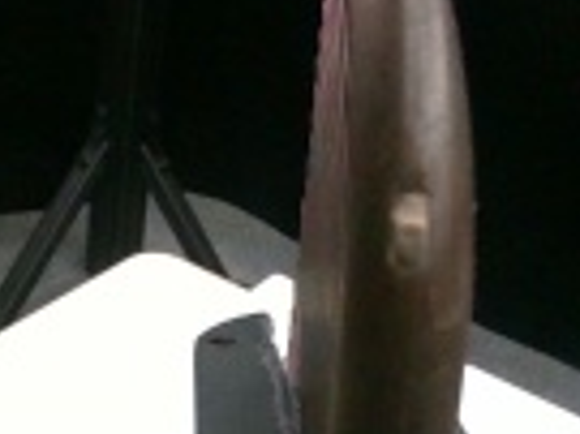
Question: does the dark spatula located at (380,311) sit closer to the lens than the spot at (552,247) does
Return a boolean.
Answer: True

